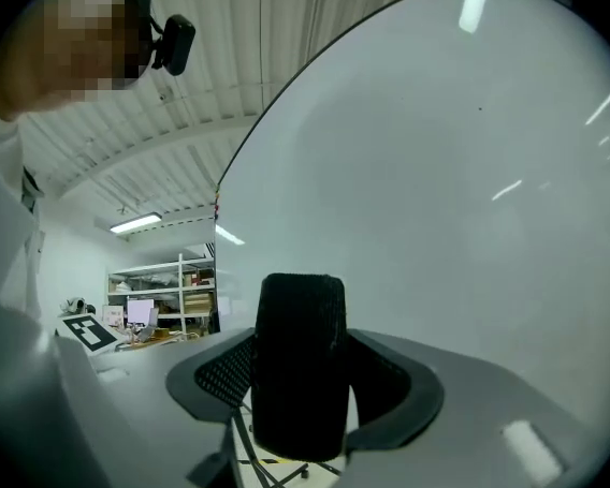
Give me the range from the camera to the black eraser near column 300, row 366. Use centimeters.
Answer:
8.4 centimeters or so.
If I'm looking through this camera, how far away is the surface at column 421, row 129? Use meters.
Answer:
0.144 meters from the camera.
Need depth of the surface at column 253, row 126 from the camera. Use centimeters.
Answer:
It's 49.7 centimeters away.
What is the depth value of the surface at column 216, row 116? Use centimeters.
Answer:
It's 139.6 centimeters away.
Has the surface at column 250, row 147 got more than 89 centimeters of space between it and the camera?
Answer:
no
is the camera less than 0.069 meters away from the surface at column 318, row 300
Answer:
no
